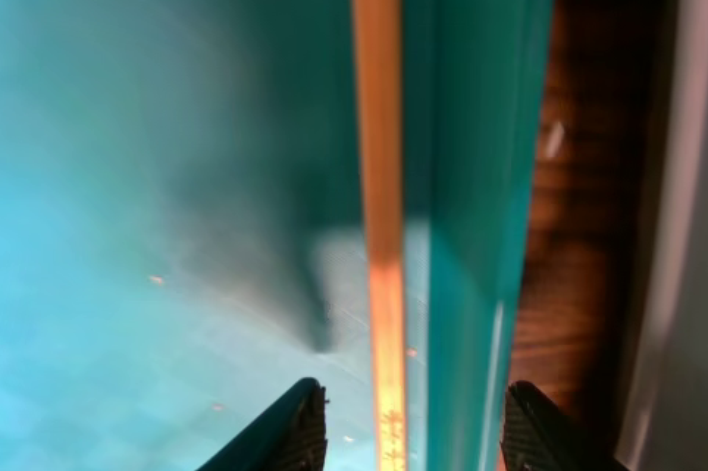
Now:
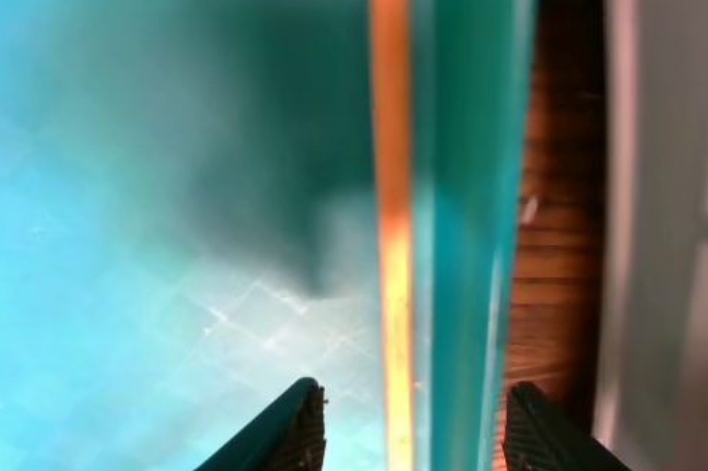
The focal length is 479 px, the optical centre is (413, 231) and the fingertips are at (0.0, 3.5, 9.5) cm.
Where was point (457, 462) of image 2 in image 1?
[456, 465]
